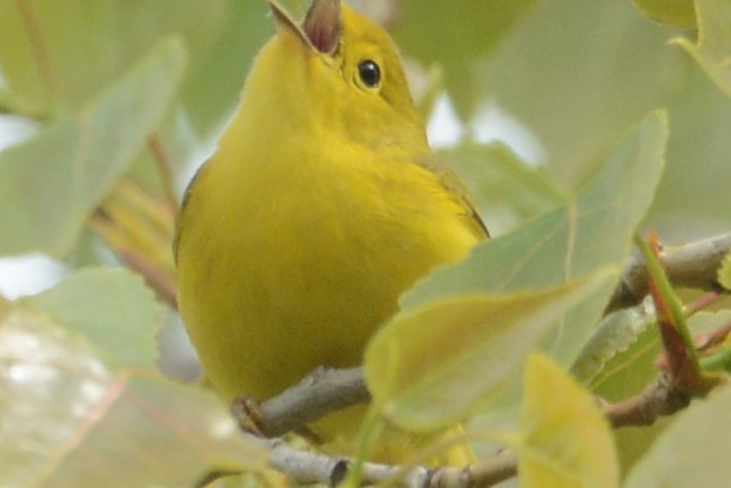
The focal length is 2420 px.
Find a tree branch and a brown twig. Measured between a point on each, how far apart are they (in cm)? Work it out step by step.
Tree branch: pixel (442, 477), depth ≈ 40.7 cm
Brown twig: pixel (695, 260), depth ≈ 42.7 cm
Offset across the image ≈ 5.8 cm
Depth offset = 42.7 − 40.7 = 2.0 cm
Straight-line distance = √(offset across the image² + depth offset²) = √(5.8² + 2.0²) = 6.1 cm
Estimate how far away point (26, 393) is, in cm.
31.7
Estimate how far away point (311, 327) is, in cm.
52.1
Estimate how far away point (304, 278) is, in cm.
52.2
